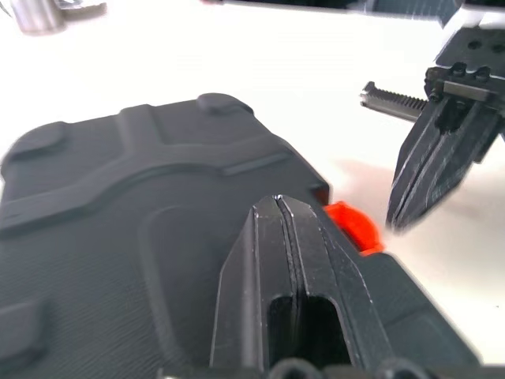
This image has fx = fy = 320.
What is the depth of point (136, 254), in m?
0.11
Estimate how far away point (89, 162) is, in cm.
15.4
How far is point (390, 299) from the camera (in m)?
0.11
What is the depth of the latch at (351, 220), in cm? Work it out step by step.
Actual span ≈ 2.6 cm
Edge pixels: (336, 202), (379, 252)
Span in the image = sqrt((379 - 336)^2 + (252 - 202)^2) = 66 px
Depth = focal length * actual span / span in the image = 320 * 2.6 / 66 = 12.6 cm
